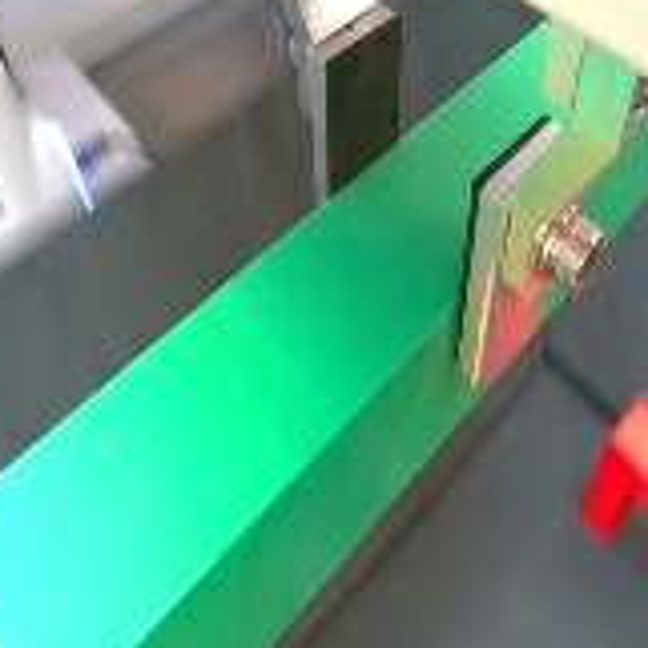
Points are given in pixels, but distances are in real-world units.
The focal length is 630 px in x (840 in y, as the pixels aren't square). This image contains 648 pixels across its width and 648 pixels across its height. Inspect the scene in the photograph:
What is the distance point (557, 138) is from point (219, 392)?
0.259ft

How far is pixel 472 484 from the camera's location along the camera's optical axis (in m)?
0.396

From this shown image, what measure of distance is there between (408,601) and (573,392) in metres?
0.165

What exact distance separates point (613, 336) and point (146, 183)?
0.989 ft

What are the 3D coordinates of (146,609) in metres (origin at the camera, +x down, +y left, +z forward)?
(0.039, 0.032, 0.113)

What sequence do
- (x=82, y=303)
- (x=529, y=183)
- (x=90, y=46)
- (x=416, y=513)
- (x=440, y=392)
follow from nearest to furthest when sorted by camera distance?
1. (x=529, y=183)
2. (x=440, y=392)
3. (x=82, y=303)
4. (x=416, y=513)
5. (x=90, y=46)

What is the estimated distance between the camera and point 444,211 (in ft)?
0.530

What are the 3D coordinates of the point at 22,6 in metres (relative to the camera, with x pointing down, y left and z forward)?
(-0.252, 0.319, 0.722)

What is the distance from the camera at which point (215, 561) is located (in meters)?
0.117

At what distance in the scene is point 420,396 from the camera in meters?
0.152

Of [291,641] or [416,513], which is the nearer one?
[291,641]

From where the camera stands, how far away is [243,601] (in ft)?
0.429

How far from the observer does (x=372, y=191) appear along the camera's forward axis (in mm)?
167

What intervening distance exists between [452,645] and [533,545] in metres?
0.071

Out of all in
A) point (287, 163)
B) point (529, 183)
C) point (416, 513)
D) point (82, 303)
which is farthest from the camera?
point (416, 513)

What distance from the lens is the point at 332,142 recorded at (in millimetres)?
166

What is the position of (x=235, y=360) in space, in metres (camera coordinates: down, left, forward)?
(0.006, 0.019, 0.140)

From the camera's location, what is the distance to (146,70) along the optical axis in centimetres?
69.8

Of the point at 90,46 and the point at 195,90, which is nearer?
the point at 195,90

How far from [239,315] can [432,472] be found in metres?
0.264

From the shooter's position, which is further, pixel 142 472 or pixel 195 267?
pixel 195 267

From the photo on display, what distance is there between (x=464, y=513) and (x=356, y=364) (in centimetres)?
27.4

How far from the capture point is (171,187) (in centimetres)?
32.3
